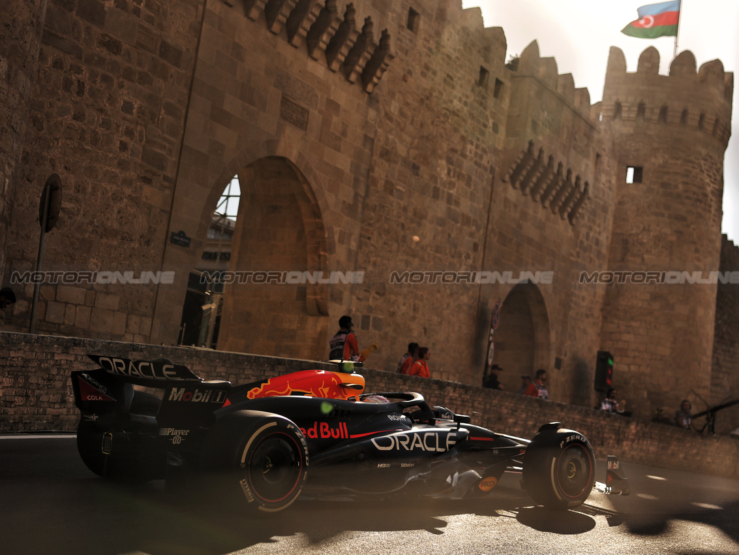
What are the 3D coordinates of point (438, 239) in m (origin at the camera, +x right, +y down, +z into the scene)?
(1.49, -0.82, 16.67)

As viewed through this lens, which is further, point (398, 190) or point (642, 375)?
point (642, 375)

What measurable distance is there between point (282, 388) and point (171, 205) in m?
6.32

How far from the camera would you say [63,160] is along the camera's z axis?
31.0 ft

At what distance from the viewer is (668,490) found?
9.10m

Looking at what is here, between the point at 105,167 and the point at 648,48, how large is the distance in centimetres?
2022

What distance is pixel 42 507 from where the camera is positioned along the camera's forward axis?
3820 mm

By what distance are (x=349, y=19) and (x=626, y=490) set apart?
382 inches

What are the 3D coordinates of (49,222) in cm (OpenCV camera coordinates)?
(-332, -57, 807)

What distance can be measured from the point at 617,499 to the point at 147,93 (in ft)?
25.1

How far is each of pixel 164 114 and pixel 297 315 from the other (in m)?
4.54

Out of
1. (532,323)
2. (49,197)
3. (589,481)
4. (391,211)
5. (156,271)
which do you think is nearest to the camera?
(589,481)

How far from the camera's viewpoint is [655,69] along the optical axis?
2468 cm

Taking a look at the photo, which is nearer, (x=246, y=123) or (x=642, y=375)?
(x=246, y=123)

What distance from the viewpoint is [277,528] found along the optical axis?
4.00m

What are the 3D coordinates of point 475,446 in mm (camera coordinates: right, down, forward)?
(782, 1253, 5720)

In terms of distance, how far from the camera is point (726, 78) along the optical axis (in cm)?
2577

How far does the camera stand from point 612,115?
24.7 meters

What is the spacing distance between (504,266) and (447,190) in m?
3.09

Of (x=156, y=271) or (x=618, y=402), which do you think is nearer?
(x=156, y=271)

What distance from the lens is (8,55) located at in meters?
7.71

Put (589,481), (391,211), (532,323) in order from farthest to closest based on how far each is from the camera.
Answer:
(532,323) > (391,211) > (589,481)

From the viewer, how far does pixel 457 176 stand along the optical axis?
17.3 m
